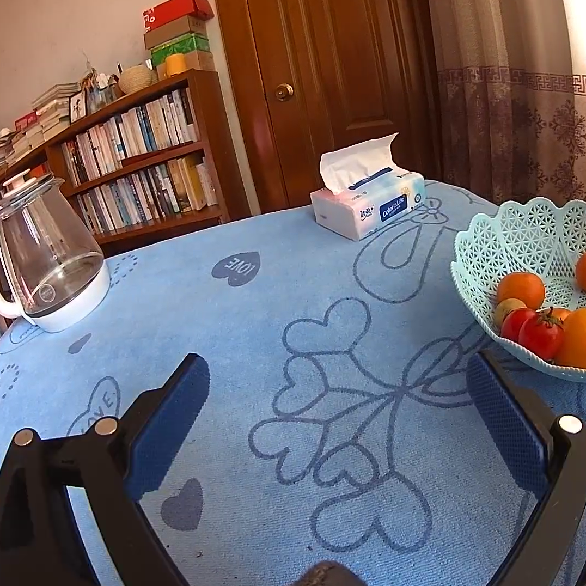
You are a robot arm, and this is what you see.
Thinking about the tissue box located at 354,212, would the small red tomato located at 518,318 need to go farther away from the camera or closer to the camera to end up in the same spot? farther
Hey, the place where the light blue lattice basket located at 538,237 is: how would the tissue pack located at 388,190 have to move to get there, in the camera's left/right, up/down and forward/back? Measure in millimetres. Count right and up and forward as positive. [+138, -64, -116]
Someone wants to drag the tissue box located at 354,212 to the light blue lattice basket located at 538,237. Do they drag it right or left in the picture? right
